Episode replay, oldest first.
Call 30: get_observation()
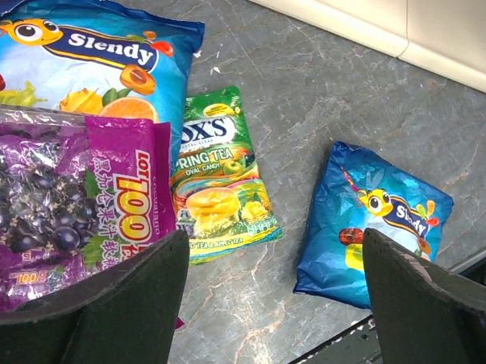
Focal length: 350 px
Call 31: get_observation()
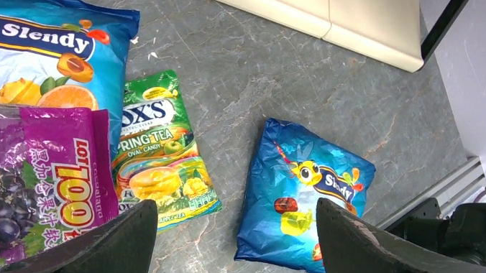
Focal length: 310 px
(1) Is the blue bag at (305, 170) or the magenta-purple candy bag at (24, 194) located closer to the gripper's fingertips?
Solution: magenta-purple candy bag
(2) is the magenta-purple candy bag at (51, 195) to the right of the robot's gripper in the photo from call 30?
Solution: No.
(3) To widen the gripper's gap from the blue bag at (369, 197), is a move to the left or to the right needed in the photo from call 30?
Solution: left
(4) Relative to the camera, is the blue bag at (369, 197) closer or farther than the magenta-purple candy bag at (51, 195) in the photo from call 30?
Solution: farther
